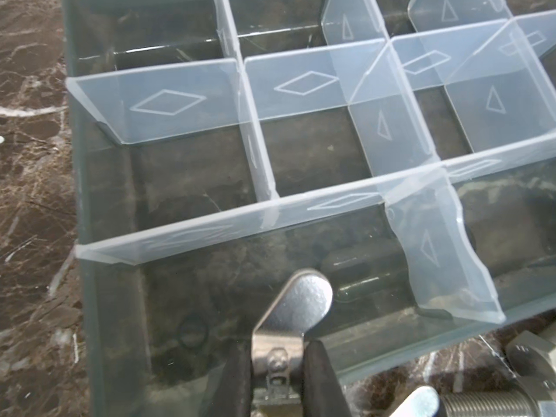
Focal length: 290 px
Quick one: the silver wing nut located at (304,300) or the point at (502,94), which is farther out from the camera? Looks like the point at (502,94).
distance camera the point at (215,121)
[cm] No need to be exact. That's 17 cm.
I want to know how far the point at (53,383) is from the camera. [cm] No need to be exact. Estimated at 14 cm.
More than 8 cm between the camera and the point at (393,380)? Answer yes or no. yes
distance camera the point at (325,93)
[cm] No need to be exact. Looks like 17 cm.
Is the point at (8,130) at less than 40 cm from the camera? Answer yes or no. yes
